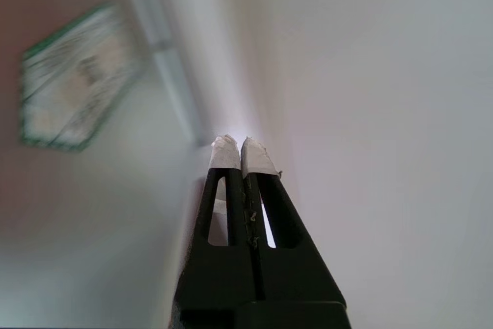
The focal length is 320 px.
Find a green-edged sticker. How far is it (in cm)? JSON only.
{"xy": [75, 75], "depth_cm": 46.7}
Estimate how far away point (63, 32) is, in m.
0.44
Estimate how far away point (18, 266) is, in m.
0.42
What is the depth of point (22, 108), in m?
0.41
